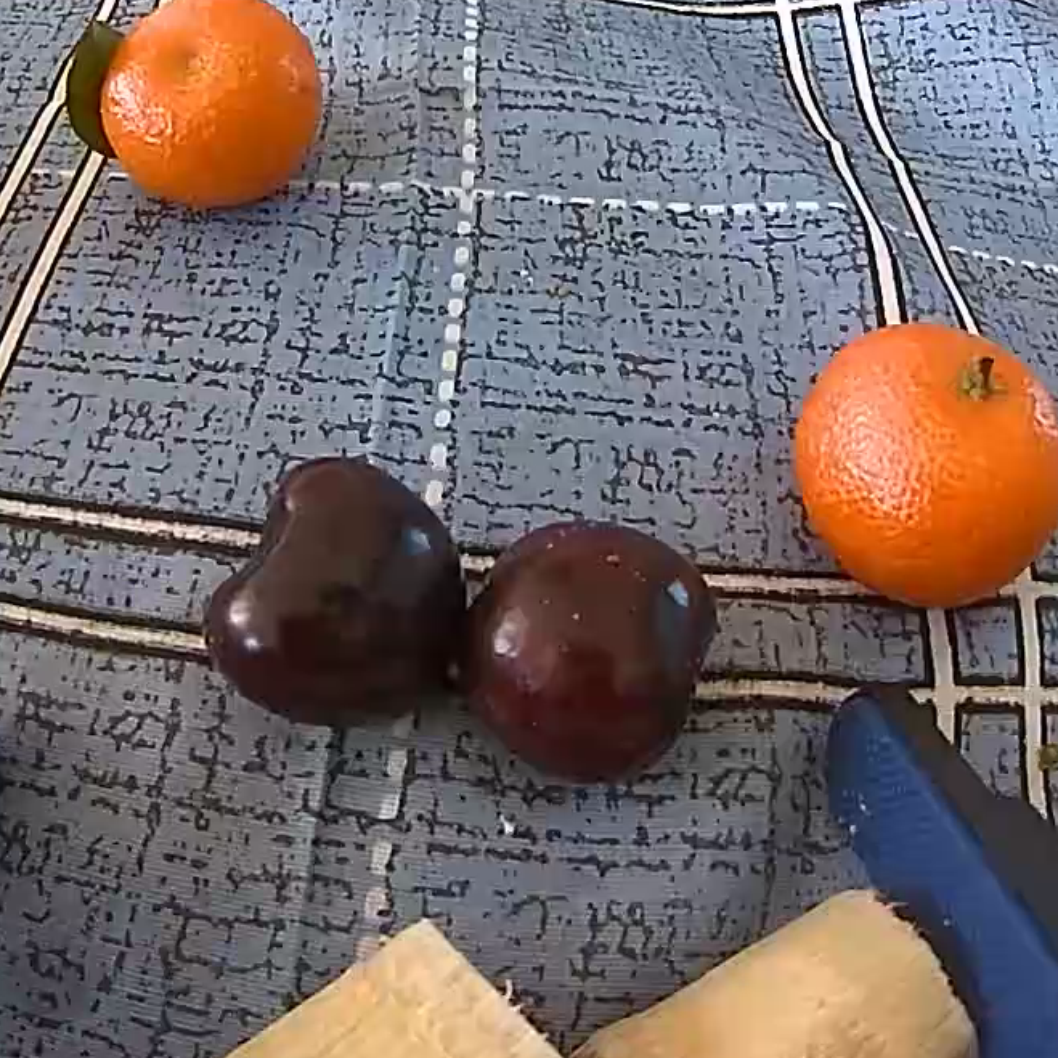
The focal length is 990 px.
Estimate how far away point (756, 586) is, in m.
0.123
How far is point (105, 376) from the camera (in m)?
0.144
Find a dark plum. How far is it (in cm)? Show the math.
Pixel: (341, 623)
Endpoints: (286, 716), (414, 493)
Size in the image = sqrt((414 - 286)**2 + (716 - 493)**2) = 257 px
Actual size ~ 2.8 cm
Distance from the camera = focal length * actual size / size in the image = 990 * 2.8 / 257 = 10.8 cm
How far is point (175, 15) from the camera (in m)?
0.148
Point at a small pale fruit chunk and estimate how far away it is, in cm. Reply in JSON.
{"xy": [822, 1050], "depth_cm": 6.7}
